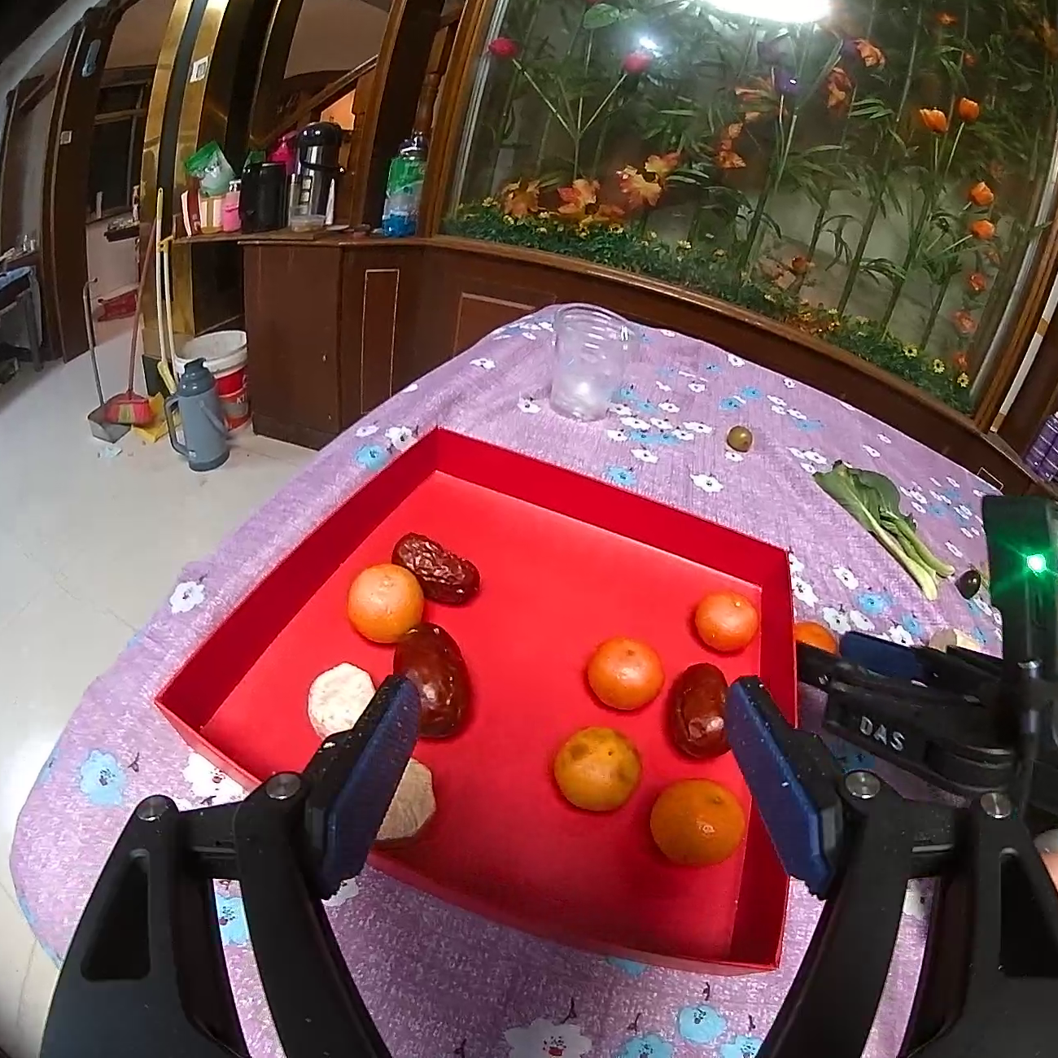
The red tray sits 28.5 cm from the camera.
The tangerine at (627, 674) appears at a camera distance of 20.2 cm.
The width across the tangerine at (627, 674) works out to 3.1 cm.
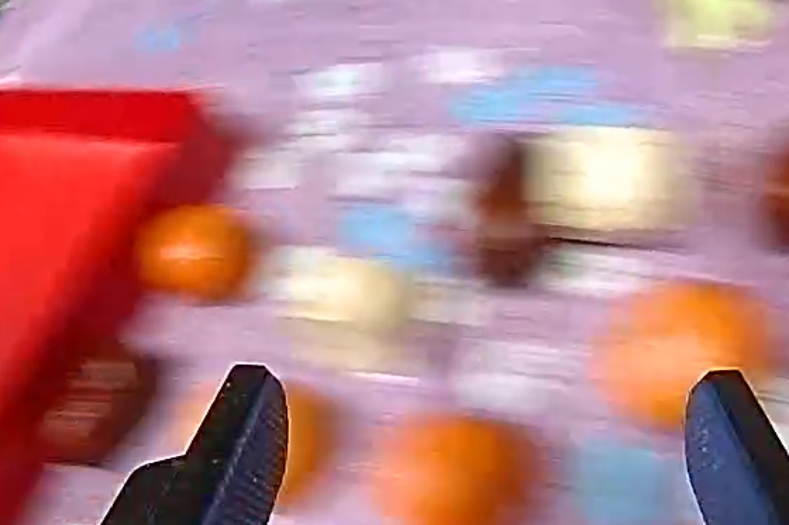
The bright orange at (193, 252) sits 25.6 cm from the camera.
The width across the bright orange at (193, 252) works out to 2.9 cm.
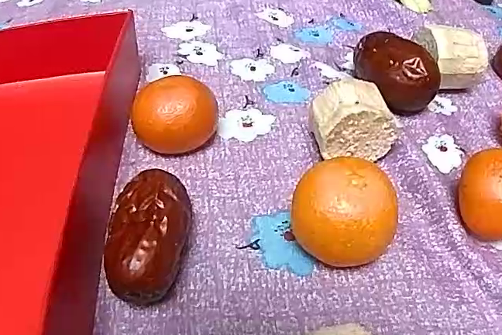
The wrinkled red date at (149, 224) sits 13.3 cm from the camera.
